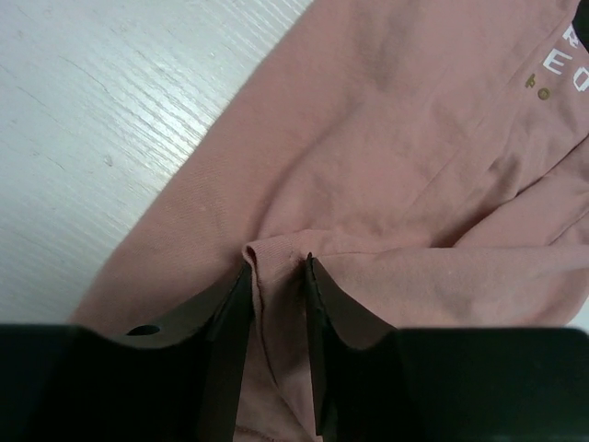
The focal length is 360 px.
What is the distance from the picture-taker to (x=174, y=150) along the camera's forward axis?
0.477 ft

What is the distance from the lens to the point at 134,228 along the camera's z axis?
0.14 m

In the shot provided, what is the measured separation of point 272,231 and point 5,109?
105 millimetres

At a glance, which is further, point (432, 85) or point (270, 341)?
point (432, 85)

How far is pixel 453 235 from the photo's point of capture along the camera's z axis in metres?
0.19

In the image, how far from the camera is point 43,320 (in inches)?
5.07

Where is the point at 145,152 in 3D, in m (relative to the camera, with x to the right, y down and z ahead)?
(-0.059, -0.029, 0.141)

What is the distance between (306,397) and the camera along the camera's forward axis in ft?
0.49

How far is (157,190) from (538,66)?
0.23 m

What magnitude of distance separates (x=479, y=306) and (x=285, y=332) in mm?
105

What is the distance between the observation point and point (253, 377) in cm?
14.8

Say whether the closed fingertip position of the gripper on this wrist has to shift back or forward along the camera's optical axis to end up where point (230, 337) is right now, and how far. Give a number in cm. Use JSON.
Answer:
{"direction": "back", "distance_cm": 4.5}

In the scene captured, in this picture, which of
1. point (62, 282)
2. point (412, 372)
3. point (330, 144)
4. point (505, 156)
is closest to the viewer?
point (412, 372)

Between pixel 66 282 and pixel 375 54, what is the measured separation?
0.544 feet

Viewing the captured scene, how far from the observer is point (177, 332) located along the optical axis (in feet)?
0.24

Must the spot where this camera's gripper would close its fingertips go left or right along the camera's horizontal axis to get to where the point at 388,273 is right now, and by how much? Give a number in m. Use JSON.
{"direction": "right", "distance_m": 0.050}

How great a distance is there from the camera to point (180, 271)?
0.464 ft

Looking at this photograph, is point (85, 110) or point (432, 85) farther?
point (432, 85)

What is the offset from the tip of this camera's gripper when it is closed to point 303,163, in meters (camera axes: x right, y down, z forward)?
(0.010, -0.044, 0.007)

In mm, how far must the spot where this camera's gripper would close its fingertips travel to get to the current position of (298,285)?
11

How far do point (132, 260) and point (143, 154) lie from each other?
1.63 inches

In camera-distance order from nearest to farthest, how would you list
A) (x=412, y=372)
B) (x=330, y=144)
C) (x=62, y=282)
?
(x=412, y=372) < (x=62, y=282) < (x=330, y=144)

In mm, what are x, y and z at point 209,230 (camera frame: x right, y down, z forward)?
(-34, 2, 145)

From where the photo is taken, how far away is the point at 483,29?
197 mm

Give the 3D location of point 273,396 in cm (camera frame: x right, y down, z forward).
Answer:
(-0.9, 7.1, 15.0)
